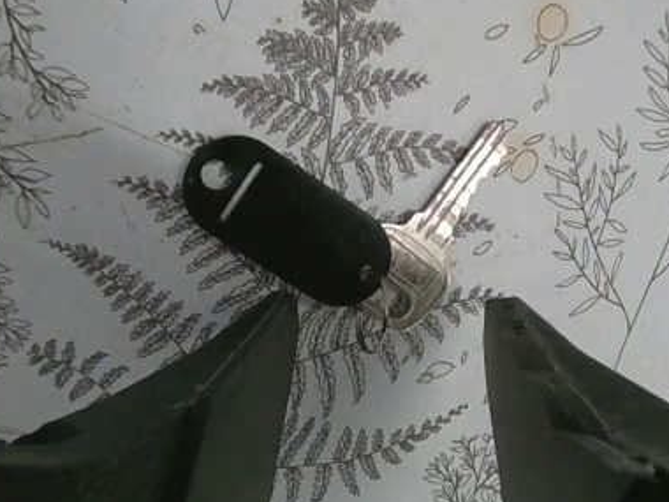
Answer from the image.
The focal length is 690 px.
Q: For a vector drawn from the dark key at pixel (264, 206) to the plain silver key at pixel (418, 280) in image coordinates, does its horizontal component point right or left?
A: Right.
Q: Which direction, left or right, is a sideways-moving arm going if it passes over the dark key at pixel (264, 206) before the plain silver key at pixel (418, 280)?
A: Right.
